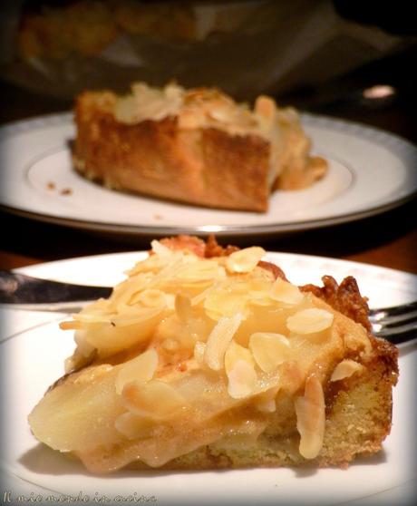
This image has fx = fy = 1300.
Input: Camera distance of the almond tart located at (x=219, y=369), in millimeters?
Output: Roughly 322mm.
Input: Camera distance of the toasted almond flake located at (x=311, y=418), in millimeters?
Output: Roughly 324mm.
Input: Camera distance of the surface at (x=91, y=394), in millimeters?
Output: Roughly 326mm.
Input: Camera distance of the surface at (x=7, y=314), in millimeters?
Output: Roughly 395mm.
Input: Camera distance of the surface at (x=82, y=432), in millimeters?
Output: Roughly 322mm.
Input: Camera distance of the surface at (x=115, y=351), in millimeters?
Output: Roughly 340mm.
